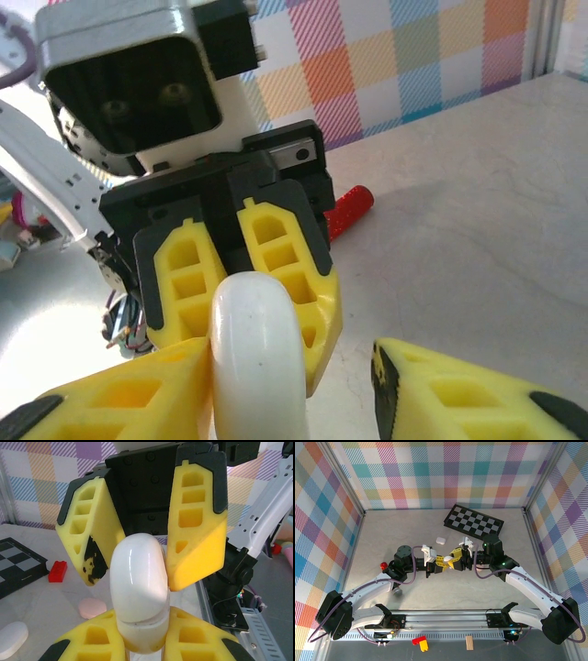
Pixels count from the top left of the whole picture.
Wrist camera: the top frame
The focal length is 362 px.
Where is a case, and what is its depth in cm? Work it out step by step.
Location: (259, 357)
Edge pixels: (212, 358), (304, 354)
Size in the image = √((304 − 212)² + (358 − 354)²) = 92 px
Physical size ≈ 2.0 cm
Depth = focal length × physical size ÷ size in the image = 362 × 2.0 ÷ 92 = 7.9 cm
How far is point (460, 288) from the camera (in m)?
0.40
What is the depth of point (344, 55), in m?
0.66
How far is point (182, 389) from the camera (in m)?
0.07
